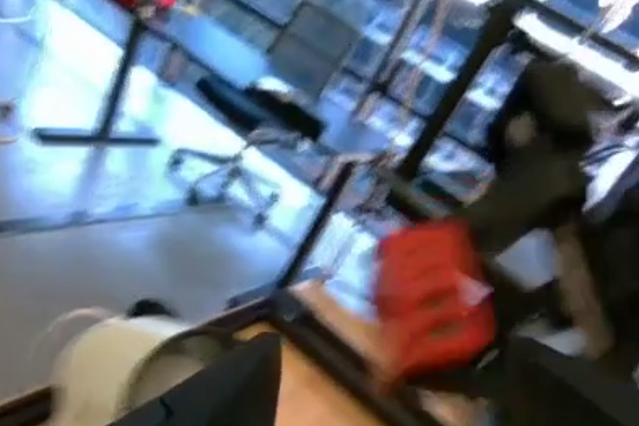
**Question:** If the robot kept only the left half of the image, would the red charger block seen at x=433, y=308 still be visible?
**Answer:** no

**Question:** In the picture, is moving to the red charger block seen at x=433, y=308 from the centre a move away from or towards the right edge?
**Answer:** towards

